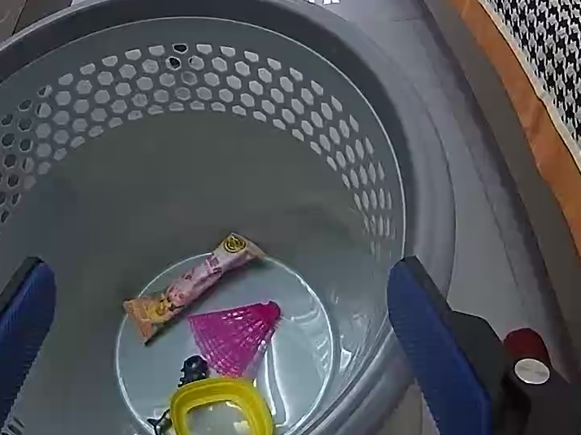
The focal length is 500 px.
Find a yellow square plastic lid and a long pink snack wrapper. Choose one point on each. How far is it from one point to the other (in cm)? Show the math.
Yellow square plastic lid: at (220, 389), depth ≈ 35.5 cm
Long pink snack wrapper: at (153, 311), depth ≈ 40.6 cm
Difference in the image plane ≈ 7.4 cm
Depth difference = 40.6 − 35.5 = 5.1 cm
Straight-line distance = √(difference in the image plane² + depth difference²) = √(7.4² + 5.1²) = 9.0 cm
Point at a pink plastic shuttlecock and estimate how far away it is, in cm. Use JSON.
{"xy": [229, 337], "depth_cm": 38.4}
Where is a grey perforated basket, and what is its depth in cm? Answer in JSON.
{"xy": [144, 124], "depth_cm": 32.7}
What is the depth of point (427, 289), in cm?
9.7
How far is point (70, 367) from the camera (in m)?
0.34
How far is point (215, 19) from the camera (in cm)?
26.0
